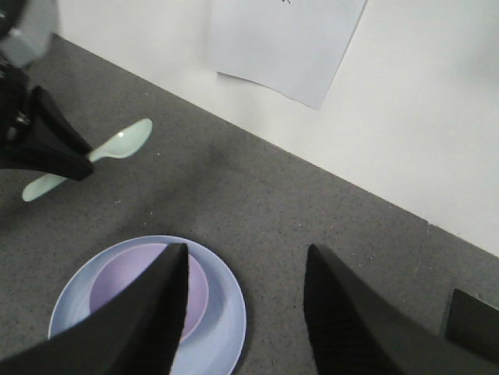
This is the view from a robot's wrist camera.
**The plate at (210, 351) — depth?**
Approx. 17.9 inches.

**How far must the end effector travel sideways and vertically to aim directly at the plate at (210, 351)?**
Left by 1.7 inches, down by 11.3 inches.

